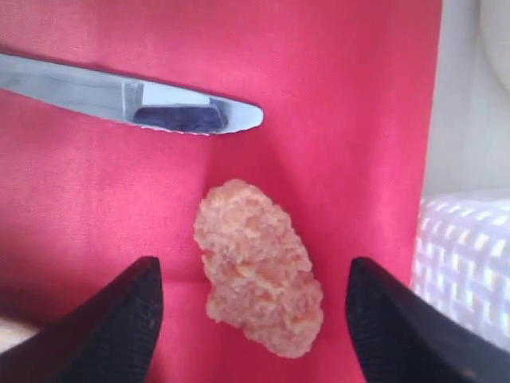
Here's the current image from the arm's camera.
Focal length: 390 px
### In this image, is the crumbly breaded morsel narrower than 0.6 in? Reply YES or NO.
NO

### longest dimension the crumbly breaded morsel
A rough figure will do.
Somewhere around 3 in.

